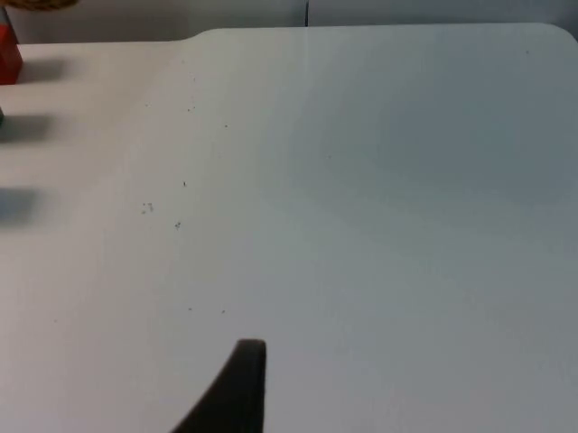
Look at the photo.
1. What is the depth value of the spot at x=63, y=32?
~30.2 in.
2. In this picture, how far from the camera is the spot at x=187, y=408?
~15.6 in.
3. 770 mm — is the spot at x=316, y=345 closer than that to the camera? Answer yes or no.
Yes.
